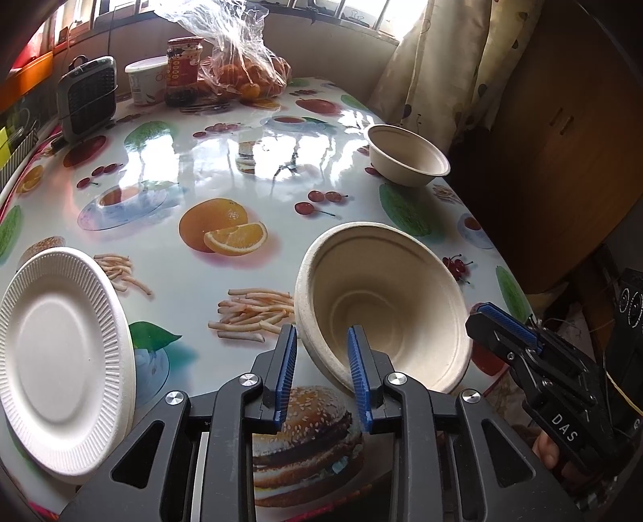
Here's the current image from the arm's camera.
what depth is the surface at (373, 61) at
57.5 cm
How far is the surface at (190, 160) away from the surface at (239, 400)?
27.8 cm
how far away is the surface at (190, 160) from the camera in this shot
24.5 cm
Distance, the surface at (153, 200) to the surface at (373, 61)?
78.8 cm
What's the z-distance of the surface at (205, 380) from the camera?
13.8 cm
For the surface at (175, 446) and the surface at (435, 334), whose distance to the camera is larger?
the surface at (435, 334)
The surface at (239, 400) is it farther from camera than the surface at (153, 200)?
nope
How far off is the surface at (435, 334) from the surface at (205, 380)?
16.9 cm
